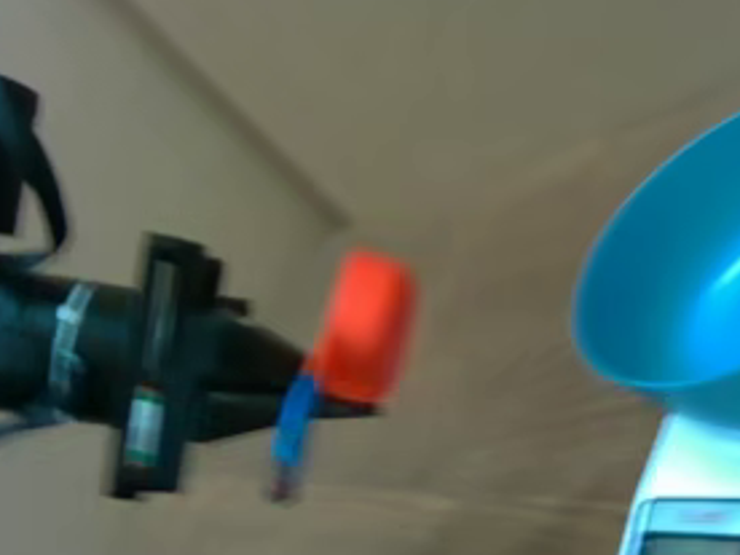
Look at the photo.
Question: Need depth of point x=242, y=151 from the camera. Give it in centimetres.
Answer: Looks like 107.3 cm.

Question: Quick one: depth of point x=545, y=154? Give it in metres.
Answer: Approximately 0.816 m.

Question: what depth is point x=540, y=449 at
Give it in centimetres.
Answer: About 52.6 cm from the camera.

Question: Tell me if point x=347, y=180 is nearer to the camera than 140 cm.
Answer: Yep

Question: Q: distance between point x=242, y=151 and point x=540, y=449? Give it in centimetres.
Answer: Around 65.3 cm.

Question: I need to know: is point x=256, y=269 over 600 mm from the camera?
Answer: Yep

